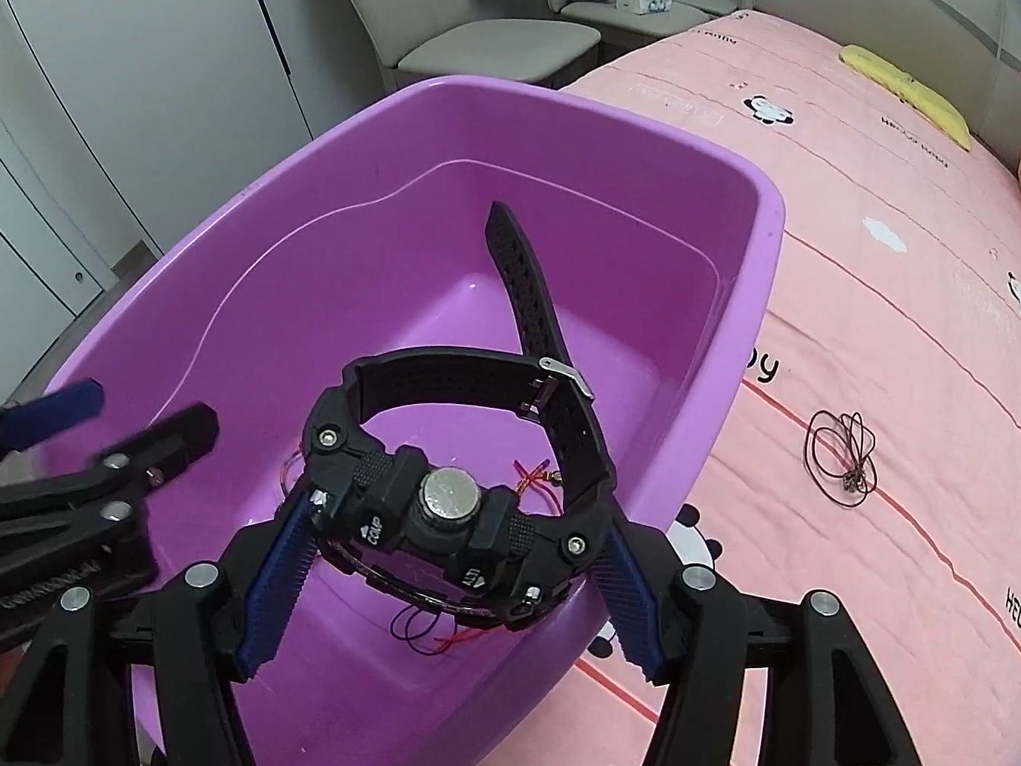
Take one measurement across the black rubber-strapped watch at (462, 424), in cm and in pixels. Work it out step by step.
True size ≈ 6.4 cm
Edge pixels: (386, 354), (599, 550)
Size in pixels = sqrt((599 - 386)^2 + (550 - 354)^2) = 289 px
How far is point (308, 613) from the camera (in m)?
0.28
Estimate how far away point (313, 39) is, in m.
0.90
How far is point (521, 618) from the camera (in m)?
0.09
